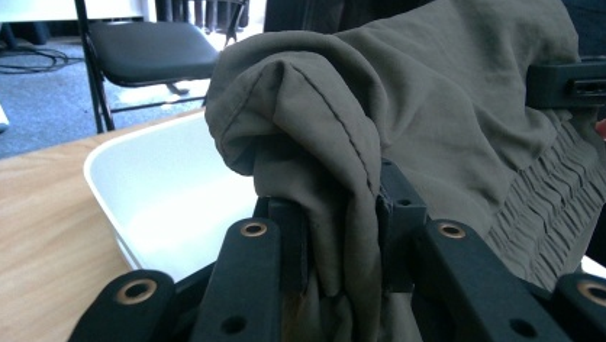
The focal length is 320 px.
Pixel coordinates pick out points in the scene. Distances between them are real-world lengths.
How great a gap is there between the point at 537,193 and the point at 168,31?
46.55 inches

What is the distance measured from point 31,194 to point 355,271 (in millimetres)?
361

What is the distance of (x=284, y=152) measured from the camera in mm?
87

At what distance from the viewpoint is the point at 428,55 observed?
0.171 m

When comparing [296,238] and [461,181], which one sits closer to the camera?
[296,238]

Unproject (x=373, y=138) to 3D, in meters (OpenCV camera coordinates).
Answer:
(0.019, -0.009, 0.087)

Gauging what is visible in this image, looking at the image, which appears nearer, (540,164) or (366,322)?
(366,322)

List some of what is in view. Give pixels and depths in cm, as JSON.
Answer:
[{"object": "fabric", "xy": [324, 142], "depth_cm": 7.6}, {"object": "white tray", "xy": [171, 193], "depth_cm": 31.9}, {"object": "counter", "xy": [42, 215], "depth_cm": 29.4}]

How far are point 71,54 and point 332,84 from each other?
7.013 feet

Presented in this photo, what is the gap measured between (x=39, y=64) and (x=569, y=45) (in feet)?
6.795

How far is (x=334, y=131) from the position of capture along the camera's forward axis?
77 millimetres

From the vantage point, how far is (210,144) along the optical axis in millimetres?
324

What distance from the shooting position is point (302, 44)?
0.092 m

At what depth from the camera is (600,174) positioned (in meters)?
0.175

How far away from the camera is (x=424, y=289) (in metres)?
0.075

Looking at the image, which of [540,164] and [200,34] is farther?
[200,34]

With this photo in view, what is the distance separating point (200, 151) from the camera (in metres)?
0.318

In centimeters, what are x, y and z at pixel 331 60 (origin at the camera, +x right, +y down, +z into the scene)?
(0.9, -3.3, 9.5)
